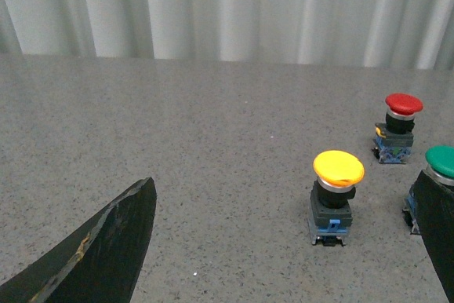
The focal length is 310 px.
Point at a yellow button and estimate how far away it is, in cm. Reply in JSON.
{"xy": [339, 169], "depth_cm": 23.6}
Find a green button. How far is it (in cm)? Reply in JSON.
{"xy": [453, 163], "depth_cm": 24.7}
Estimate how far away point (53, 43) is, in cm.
68.0
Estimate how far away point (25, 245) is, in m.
0.258
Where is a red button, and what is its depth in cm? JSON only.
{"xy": [404, 104], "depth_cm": 33.3}
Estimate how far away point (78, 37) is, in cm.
69.0
